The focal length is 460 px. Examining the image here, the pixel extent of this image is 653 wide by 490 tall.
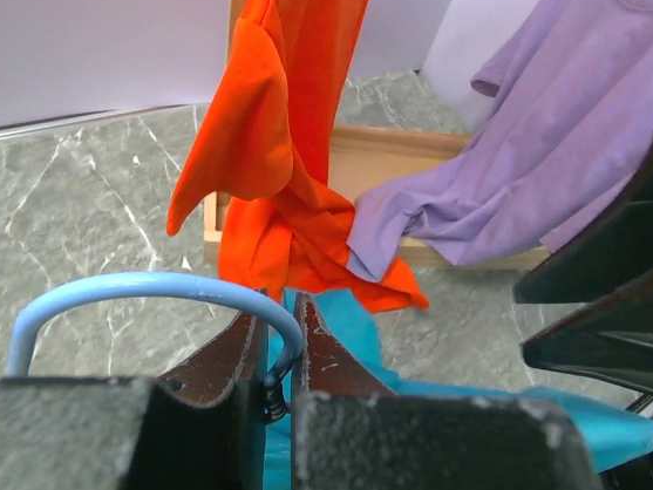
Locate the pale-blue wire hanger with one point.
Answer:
(131,285)

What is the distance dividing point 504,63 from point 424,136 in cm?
15.7

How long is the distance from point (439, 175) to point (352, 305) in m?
0.304

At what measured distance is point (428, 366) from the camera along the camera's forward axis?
569 millimetres

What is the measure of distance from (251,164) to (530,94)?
0.469 meters

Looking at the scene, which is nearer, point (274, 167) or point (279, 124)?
point (279, 124)

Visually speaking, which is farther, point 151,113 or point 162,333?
point 151,113

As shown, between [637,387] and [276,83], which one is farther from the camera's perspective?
[276,83]

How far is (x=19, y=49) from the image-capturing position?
578mm

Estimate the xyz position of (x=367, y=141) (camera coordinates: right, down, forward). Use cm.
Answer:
(6.6, -16.7, 74.7)

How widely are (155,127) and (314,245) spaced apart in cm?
34.7

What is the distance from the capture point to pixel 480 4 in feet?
2.743

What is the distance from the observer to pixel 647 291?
7.32 inches

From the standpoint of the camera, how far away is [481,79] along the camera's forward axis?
0.757 m

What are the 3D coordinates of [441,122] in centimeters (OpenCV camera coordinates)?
(21.7, -23.2, 88.1)

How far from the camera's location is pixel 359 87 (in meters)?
0.888

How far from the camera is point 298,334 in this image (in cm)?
10.3

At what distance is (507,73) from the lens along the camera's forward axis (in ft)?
2.278
